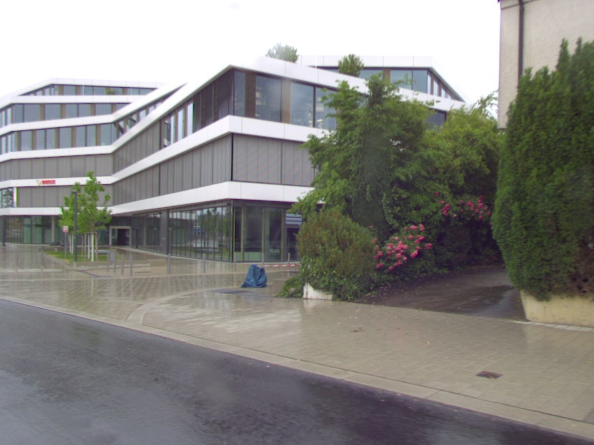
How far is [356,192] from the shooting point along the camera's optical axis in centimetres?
1281

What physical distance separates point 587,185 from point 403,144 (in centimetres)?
780

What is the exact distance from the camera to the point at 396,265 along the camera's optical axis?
1217cm

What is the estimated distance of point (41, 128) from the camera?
7758 centimetres

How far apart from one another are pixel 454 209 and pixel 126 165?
55.7 metres

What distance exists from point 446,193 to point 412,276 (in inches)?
101

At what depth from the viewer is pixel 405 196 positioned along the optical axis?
43.1 feet

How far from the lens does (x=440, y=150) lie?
1505 cm

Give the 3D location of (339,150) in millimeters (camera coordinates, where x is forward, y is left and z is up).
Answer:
(15006, -1298, 2105)

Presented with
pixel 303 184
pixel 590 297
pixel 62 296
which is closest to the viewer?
pixel 590 297

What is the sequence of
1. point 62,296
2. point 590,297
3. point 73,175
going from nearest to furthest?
1. point 590,297
2. point 62,296
3. point 73,175

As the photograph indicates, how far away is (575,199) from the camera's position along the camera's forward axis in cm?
691

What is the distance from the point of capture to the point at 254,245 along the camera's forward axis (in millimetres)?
51495

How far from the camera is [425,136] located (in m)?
14.3

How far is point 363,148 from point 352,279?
3.68m

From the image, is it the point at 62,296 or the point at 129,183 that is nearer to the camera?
the point at 62,296

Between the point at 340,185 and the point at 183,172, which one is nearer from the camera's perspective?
the point at 340,185

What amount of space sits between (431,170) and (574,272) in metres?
7.12

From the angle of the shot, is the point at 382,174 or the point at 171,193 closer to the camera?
the point at 382,174

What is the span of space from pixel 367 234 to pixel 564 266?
513 cm

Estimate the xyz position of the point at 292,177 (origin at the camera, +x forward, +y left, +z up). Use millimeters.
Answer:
(35244, 252, 3127)

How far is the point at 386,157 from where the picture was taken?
42.2ft

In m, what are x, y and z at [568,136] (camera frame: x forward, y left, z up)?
(6.81, -3.87, 1.20)
